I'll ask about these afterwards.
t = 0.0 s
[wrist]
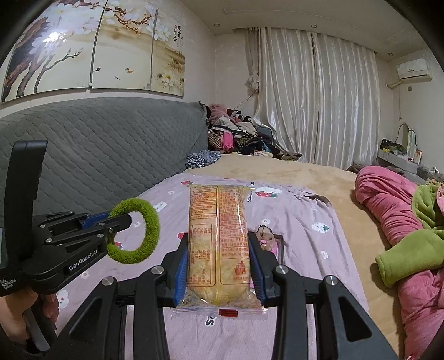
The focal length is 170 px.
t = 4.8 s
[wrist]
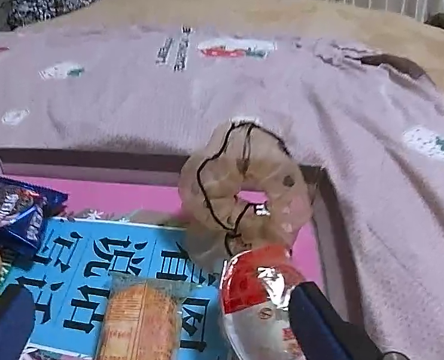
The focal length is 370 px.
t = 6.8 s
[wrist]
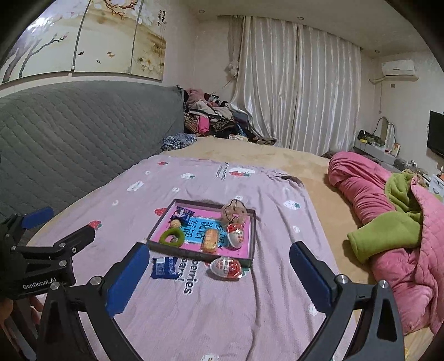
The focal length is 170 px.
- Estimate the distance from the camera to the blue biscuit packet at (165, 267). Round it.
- 0.38 meters
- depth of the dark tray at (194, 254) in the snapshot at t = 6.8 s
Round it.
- 0.43 meters
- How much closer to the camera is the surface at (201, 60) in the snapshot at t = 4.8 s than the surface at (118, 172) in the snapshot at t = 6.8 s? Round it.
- 0.35 meters
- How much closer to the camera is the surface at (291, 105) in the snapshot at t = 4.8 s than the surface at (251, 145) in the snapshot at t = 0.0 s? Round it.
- 1.52 meters
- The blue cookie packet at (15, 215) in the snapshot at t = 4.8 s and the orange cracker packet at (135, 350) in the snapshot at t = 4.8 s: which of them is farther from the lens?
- the blue cookie packet
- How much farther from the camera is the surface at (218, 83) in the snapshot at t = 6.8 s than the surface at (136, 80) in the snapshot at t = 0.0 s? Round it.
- 1.35 meters
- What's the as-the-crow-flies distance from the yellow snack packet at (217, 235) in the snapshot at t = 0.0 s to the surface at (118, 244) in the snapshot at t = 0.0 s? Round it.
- 0.56 meters
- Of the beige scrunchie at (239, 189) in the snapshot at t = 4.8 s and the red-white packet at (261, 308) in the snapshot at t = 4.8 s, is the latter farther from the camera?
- no
